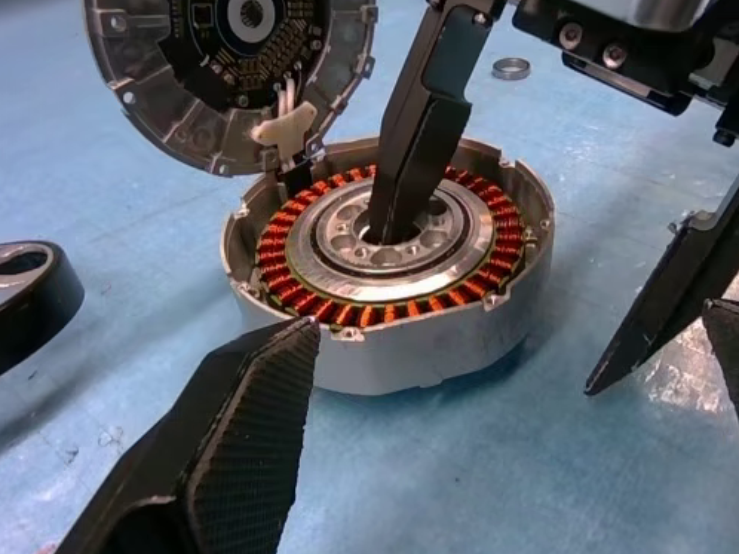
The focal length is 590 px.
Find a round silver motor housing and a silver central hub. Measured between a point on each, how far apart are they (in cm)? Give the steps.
Round silver motor housing: at (423, 349), depth ≈ 13.8 cm
Silver central hub: at (331, 253), depth ≈ 15.4 cm
Gap in the image plane ≈ 3.4 cm
Depth gap = 15.4 - 13.8 = 1.6 cm
Total distance = √(gap in the image plane² + depth gap²) = √(3.4² + 1.6²) = 3.8 cm
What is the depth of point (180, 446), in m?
0.064
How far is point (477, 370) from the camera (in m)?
0.151
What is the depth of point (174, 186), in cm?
23.6
